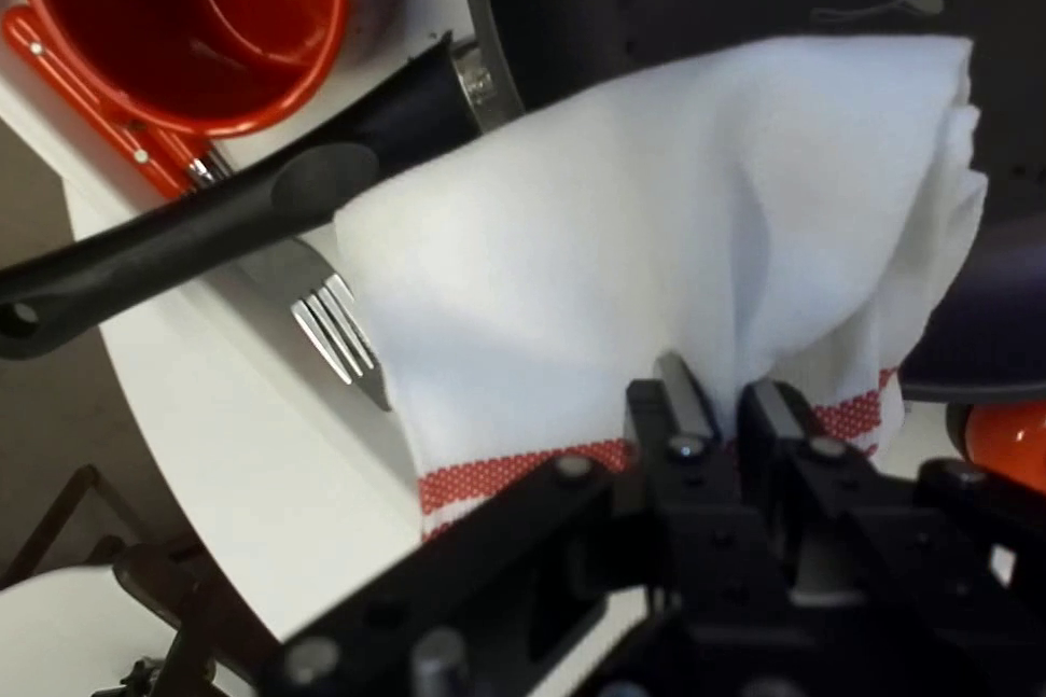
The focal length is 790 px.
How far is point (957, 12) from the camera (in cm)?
26.7
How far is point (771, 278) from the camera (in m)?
0.156
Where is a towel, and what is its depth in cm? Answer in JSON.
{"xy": [603, 252], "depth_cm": 16.5}
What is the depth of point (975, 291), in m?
0.290
